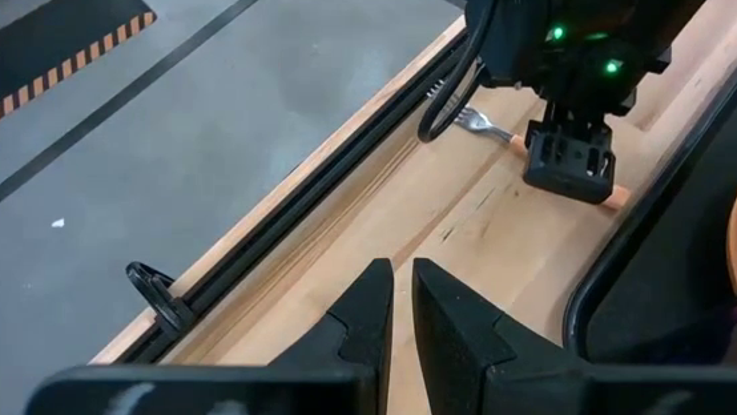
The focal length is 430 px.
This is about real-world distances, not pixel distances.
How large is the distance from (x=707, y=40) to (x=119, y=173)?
5.311 feet

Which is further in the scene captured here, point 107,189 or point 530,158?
point 107,189

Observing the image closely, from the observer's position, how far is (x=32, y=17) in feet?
6.20

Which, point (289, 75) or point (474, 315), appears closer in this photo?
point (474, 315)

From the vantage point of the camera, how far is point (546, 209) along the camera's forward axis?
37.9cm

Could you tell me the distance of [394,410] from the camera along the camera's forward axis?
1.063 feet

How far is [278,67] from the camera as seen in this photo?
162.1cm

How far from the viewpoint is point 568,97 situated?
0.30 m

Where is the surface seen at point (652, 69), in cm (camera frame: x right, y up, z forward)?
(17.7, 8.6, 26.6)

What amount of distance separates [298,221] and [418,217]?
0.357ft

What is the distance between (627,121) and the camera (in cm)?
40.9

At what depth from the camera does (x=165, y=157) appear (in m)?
1.50

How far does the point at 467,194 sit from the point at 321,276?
0.492 feet

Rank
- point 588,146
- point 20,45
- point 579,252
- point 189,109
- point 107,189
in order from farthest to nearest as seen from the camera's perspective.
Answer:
point 20,45
point 189,109
point 107,189
point 579,252
point 588,146

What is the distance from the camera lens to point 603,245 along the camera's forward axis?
360 millimetres

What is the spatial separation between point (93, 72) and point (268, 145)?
34.21 inches

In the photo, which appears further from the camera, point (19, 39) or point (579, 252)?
point (19, 39)

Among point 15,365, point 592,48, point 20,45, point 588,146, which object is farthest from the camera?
point 20,45

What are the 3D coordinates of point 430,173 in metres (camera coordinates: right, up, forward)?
(0.058, 0.032, 0.405)

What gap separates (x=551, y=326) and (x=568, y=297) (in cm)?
2.9

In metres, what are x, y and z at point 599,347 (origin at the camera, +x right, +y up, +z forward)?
(0.174, -0.106, 0.325)

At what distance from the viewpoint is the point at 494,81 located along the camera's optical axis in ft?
1.02

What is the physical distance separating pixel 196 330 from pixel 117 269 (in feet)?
3.85
